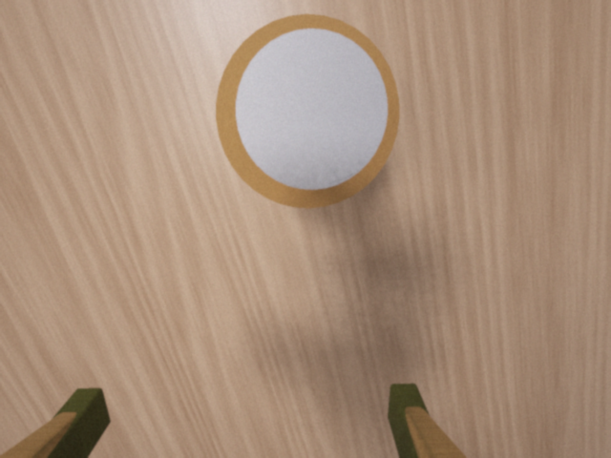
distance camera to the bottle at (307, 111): 0.07 m
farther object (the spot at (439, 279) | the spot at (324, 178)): The spot at (439, 279)
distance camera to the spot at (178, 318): 0.21 m
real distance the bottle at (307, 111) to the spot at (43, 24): 0.18 m
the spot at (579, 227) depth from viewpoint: 0.20 m
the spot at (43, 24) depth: 0.16 m
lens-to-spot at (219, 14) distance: 0.16 m
